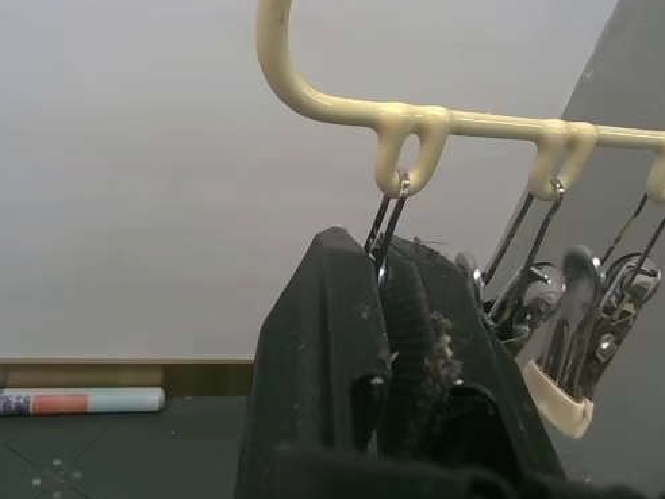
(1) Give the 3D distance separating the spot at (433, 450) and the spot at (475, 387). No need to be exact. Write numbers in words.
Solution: One centimetre.
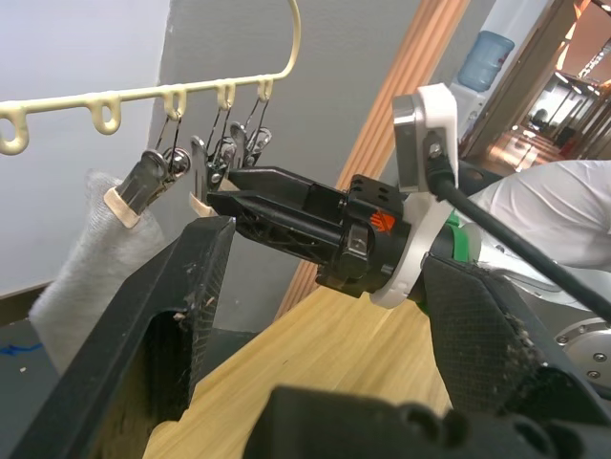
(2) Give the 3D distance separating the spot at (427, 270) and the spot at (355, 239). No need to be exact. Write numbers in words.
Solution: Seven centimetres.
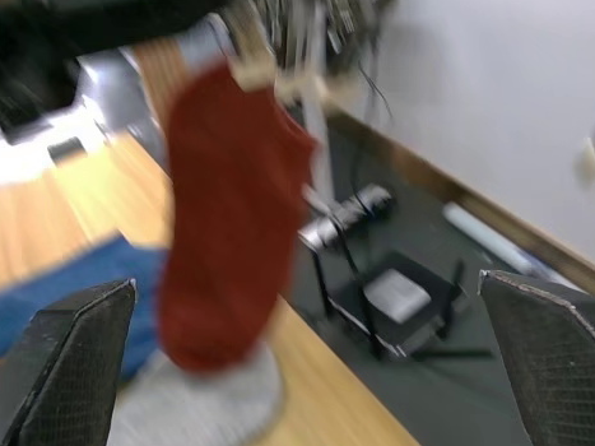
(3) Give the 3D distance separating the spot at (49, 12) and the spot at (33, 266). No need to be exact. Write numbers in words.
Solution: Thirty-seven centimetres.
